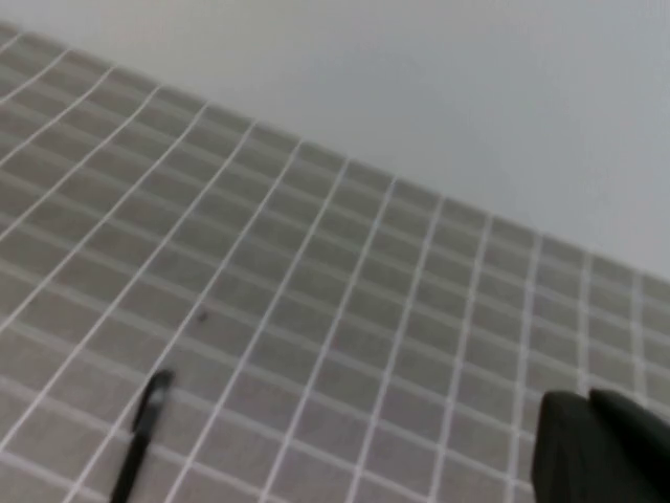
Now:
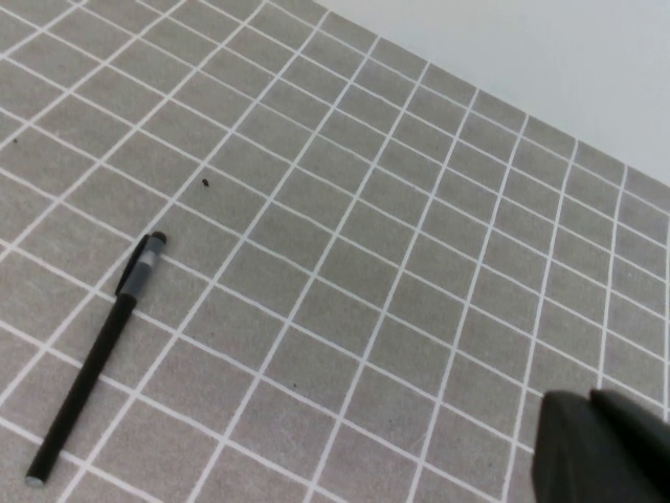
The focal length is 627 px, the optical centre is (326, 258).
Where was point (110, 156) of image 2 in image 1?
[115, 306]
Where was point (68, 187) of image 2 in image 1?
[82, 337]
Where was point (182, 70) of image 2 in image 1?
[174, 214]
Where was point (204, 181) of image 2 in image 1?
[200, 318]
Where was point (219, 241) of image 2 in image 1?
[218, 370]
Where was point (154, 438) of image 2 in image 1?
out of view
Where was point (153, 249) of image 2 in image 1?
[161, 386]
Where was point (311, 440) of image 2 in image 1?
out of view
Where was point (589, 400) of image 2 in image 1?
on the gripper
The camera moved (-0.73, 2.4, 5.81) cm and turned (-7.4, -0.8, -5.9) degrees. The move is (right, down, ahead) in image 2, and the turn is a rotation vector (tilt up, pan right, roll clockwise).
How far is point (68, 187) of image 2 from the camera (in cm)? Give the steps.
Same point in image 1: (82, 337)
Lens distortion: small
With the camera's turn undone = (82, 337) rotated by (7.4, 0.8, 5.9) degrees = (91, 231)
Parallax in y = 231 − 187 = 44 px
Pixels from centre = 231 − 258 = -27 px
Depth = (focal length × move down − pixels from centre × move ahead) ÷ parallax = (627 × 2.4 − (-27) × 5.81) ÷ 44 = (1504.8 − (-156.87)) ÷ 44 = 1661.67 ÷ 44 = 37.8 cm
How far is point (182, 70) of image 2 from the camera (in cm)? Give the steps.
Same point in image 1: (174, 214)
Lens distortion: small
With the camera's turn undone = (174, 214) rotated by (7.4, 0.8, 5.9) degrees = (190, 116)
Parallax in y = 116 − 70 = 46 px
Pixels from centre = 116 − 258 = -142 px
Depth = (focal length × move down − pixels from centre × move ahead) ÷ parallax = (627 × 2.4 − (-142) × 5.81) ÷ 46 = (1504.8 − (-825.02)) ÷ 46 = 2329.82 ÷ 46 = 50.6 cm
